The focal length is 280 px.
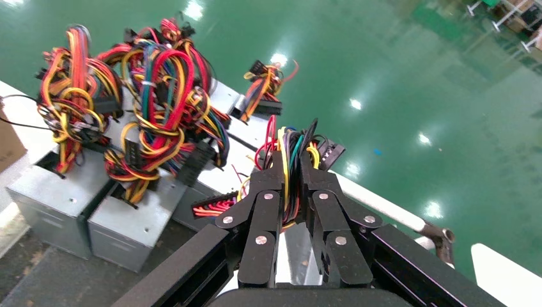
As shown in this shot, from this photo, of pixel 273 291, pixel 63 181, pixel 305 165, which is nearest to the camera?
pixel 273 291

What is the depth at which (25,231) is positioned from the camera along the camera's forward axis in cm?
30.8

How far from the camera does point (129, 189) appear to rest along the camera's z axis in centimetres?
27.1

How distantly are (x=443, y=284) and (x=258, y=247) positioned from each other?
0.170 ft

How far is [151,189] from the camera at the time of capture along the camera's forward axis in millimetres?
287

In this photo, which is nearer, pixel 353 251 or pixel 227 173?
pixel 353 251

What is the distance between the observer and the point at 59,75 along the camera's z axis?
0.248m

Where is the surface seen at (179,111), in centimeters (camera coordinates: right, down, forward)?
(-8.8, -4.3, 26.5)

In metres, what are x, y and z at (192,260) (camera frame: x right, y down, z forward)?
(-0.024, 0.031, 0.082)

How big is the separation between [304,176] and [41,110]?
24.2 centimetres

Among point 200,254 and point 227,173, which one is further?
point 227,173

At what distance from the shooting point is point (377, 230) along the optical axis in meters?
0.095

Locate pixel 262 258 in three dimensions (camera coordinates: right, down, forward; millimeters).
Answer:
(-3, 30, 81)

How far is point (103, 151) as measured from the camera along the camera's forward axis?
0.889ft

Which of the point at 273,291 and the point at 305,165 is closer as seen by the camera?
the point at 273,291

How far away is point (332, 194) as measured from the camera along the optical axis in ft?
0.374

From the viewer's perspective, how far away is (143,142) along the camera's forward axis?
264 millimetres

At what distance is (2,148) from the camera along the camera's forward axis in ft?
1.430

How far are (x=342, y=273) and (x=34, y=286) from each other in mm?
388

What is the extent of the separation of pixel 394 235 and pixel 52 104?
0.878ft

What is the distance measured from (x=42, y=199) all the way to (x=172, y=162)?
0.111m

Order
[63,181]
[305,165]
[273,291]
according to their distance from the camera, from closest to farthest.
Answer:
[273,291]
[305,165]
[63,181]

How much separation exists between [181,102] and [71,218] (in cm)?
14.0
